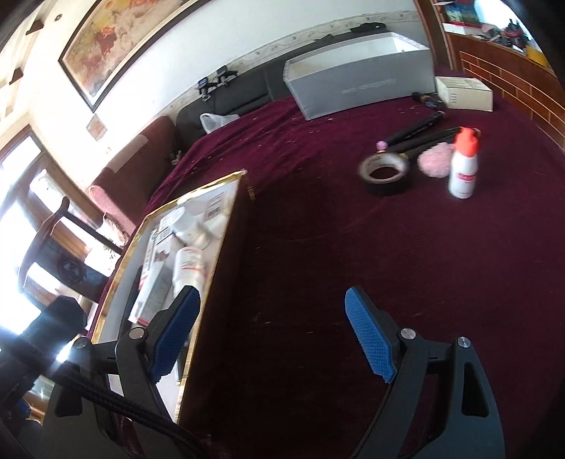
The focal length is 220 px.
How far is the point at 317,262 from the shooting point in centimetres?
19.2

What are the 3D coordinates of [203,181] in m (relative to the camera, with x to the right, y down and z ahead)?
(-0.140, -0.105, 0.430)

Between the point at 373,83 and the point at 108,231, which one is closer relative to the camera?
the point at 373,83

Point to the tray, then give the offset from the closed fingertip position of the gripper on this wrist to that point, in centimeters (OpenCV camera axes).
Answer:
(212, 282), offset (-5.2, 0.7, 5.0)

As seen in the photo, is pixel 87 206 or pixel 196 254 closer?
pixel 196 254

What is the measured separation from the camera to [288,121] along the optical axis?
42.4 centimetres

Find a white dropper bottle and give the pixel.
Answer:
(463, 164)

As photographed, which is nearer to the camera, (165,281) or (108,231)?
(165,281)

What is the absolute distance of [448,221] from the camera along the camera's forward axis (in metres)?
0.148

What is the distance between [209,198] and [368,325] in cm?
27.6

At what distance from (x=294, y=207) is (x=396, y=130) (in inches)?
7.72

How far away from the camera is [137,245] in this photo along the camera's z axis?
33.5cm

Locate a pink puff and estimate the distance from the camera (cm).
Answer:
(436, 161), 16.1 cm

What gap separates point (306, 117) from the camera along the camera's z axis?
38.5 centimetres

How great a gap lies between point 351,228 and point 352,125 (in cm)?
21.5

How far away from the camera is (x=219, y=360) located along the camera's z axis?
0.165m

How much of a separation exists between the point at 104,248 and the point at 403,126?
7.815ft

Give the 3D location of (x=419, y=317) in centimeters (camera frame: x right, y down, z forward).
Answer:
(10.5, 6.1, 12.0)

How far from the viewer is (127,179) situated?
1.173 meters

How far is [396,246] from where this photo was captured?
16.3 centimetres
